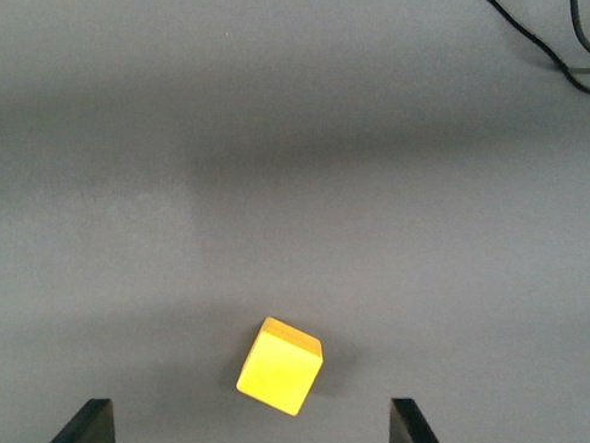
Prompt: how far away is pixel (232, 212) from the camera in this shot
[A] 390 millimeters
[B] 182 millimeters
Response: A

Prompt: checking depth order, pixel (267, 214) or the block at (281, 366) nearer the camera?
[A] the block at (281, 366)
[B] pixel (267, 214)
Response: A

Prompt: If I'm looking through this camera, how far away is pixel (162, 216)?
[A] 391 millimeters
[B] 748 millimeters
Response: A

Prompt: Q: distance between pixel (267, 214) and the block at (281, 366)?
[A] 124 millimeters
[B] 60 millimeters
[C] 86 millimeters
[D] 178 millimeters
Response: A

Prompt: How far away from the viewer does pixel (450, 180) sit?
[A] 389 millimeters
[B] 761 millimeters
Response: A

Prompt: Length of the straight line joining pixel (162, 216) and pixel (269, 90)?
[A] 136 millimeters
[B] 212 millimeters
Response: A

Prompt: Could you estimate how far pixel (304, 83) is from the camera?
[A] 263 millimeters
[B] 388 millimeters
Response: B

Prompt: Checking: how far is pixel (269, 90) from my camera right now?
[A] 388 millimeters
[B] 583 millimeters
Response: A

